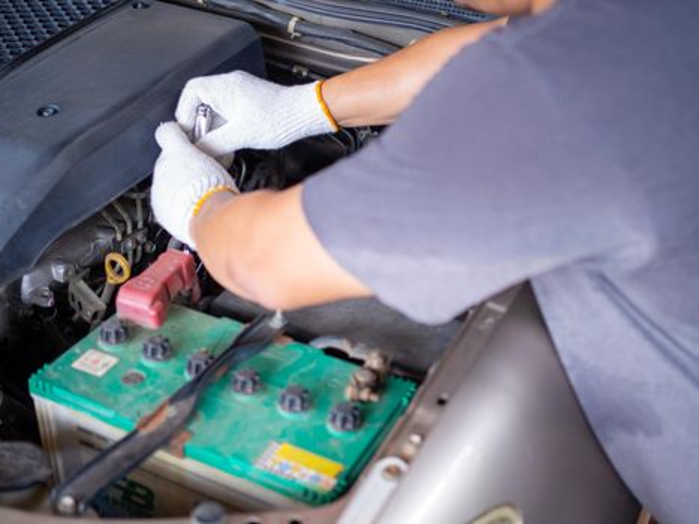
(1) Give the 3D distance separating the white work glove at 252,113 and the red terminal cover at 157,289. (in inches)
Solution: approximately 8.9 in
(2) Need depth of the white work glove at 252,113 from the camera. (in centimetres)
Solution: approximately 130.3 cm
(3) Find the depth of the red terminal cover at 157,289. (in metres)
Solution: approximately 1.155 m
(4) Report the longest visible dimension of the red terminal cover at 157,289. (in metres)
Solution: approximately 0.076 m
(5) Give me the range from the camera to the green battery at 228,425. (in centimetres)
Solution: approximately 108.2 cm
